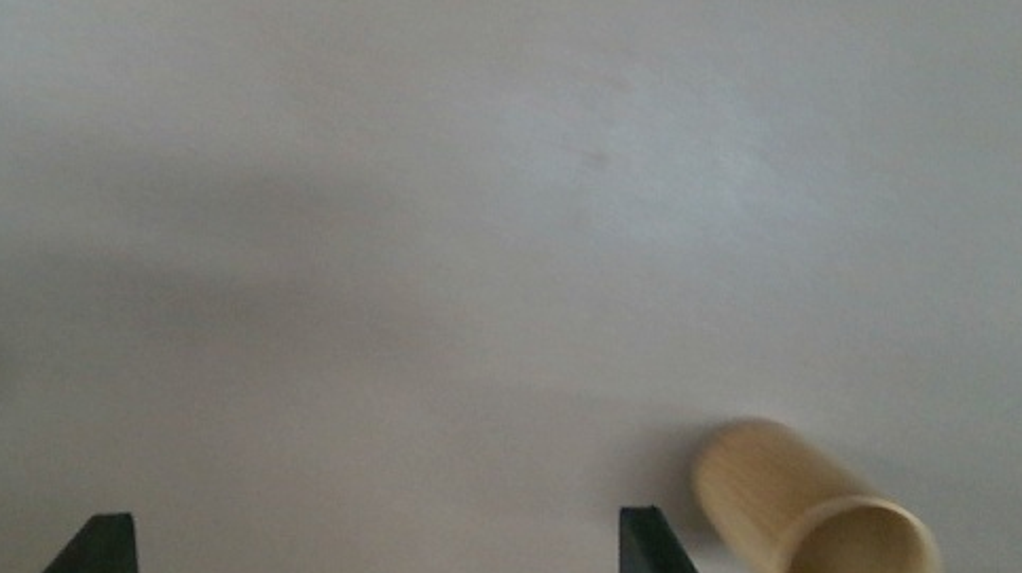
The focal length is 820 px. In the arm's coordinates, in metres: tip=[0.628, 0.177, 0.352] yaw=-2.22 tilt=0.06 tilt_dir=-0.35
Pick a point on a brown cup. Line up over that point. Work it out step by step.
Brown cup: at (838, 552)
Spot straight below the gripper: (423, 283)
Error right in the picture: about 0.235 m
Error up in the picture: about -0.149 m
Picture right, in the arm's axes = (cos(yaw), sin(yaw)) = (cos(-2.22), sin(-2.22)) = (-0.605, -0.797)
Picture up, in the arm's axes = (-sin(yaw), cos(yaw)) = (0.797, -0.605)
Move = error right * picture right + error up * picture up = 0.235 * (-0.605, -0.797) + (-0.149) * (0.797, -0.605) = (-0.261, -0.097) m
New position = tip + move = (0.628, 0.177) + (-0.261, -0.097) = (0.367, 0.080) m
Distance to move = sqrt((-0.261)^2 + (-0.097)^2) = 0.278 m
Lined up before the move (within 0.02 m)? 0.278 >= 0.02, so no
